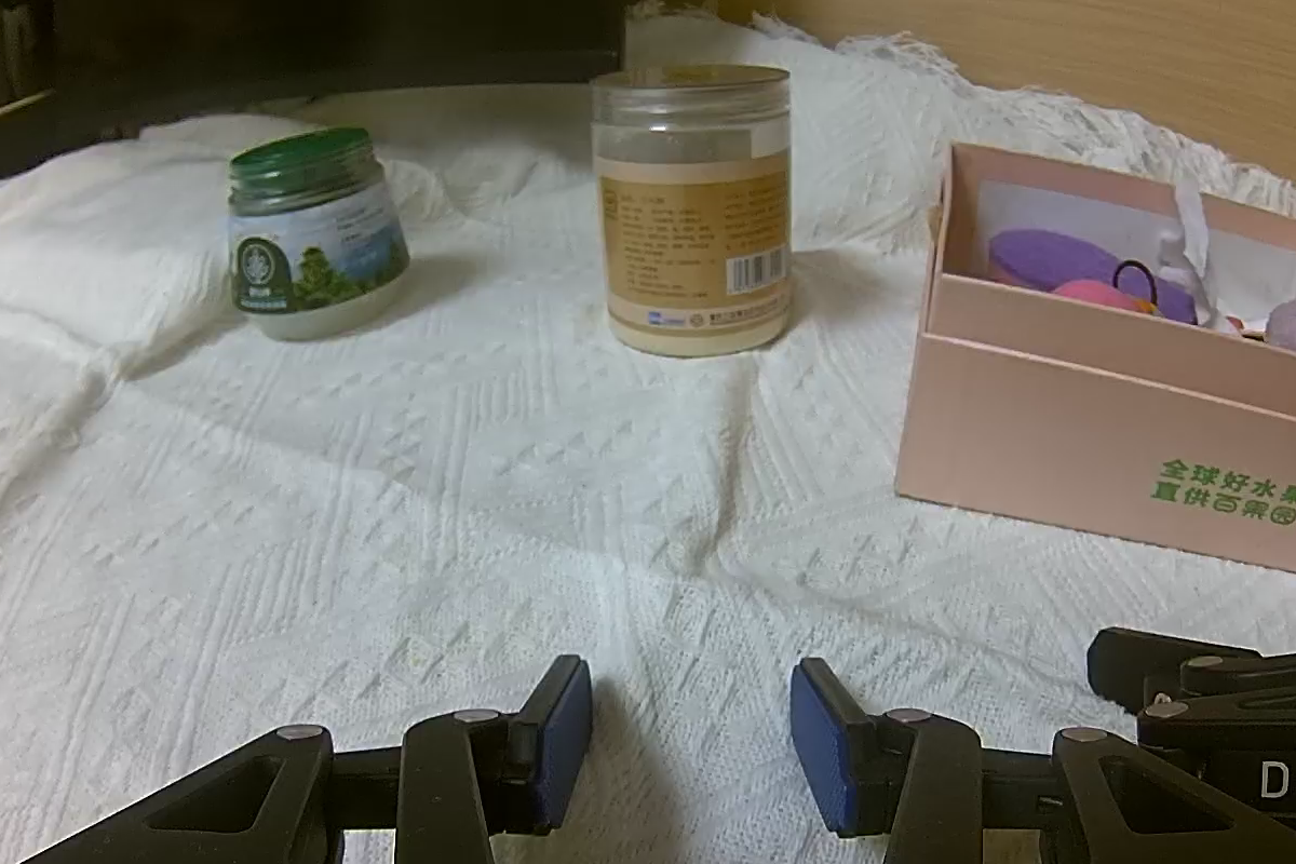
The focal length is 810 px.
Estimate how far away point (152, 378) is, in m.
0.29
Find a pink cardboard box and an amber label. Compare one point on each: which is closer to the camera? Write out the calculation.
Pink cardboard box: at (1058, 412), depth ≈ 18.8 cm
Amber label: at (698, 241), depth ≈ 26.5 cm
Comparison: 18.8 < 26.5
Closer to the camera: pink cardboard box
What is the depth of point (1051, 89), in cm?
38.6
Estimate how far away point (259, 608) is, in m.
0.18
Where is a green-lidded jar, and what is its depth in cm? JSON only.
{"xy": [314, 231], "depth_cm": 28.9}
